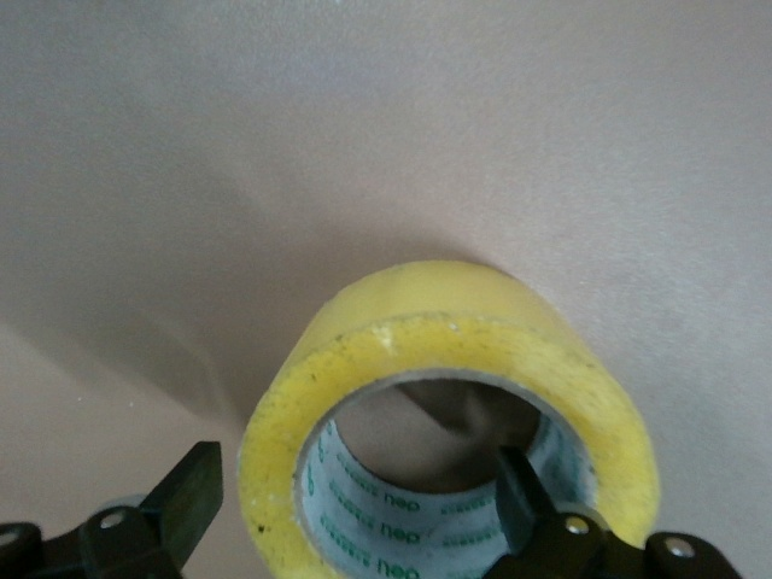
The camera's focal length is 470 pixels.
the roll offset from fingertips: Right 0.018 meters; up 0.062 meters; back 0.055 meters.
